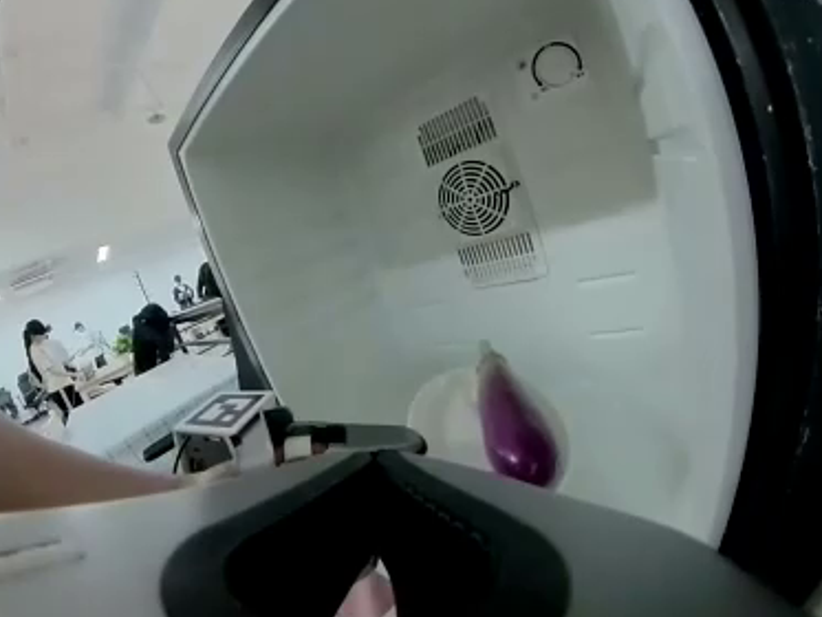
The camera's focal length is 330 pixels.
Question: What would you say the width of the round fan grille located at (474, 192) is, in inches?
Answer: about 3.2 in

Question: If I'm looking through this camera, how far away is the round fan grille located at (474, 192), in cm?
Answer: about 35.7 cm

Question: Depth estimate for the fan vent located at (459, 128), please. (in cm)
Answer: about 33.8 cm

